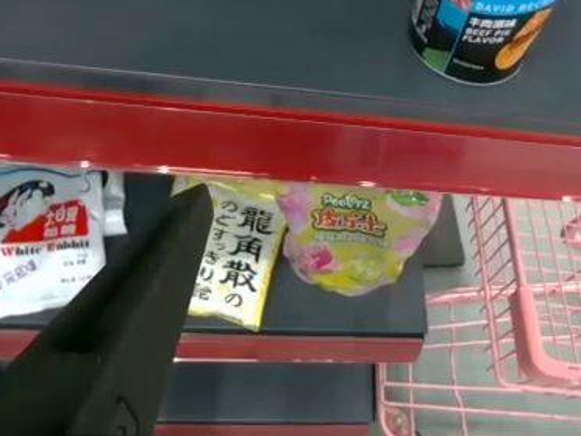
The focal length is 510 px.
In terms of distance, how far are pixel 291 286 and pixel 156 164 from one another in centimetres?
39.9

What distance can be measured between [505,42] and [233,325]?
1.551 feet

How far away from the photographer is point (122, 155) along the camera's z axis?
0.892 feet

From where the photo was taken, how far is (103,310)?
9.1 centimetres

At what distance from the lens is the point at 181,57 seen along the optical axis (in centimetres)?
26.2

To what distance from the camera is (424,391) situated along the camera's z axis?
1031mm

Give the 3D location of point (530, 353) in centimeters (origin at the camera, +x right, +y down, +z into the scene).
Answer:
(20.3, 11.6, 41.2)

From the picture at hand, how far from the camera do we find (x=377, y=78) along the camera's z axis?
0.855ft

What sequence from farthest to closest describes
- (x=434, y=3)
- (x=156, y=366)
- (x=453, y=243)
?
(x=453, y=243) → (x=434, y=3) → (x=156, y=366)

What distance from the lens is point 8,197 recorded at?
0.65 m

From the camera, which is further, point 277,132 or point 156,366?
point 277,132

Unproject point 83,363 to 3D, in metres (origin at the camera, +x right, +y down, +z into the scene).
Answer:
(-0.030, 0.021, 0.081)

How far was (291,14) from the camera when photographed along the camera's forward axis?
28.4 cm

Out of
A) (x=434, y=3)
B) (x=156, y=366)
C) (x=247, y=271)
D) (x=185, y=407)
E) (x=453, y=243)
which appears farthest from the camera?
(x=453, y=243)

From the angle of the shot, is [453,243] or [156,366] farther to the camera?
[453,243]

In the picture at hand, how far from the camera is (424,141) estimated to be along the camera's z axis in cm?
26.2

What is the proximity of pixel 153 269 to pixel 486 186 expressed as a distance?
22.7 centimetres

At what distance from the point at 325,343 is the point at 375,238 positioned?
0.16 m

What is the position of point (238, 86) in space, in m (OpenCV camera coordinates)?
(-0.024, -0.063, 0.254)

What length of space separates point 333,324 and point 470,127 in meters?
0.42

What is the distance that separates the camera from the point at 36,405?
7.4cm

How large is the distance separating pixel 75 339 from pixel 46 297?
1.946 feet
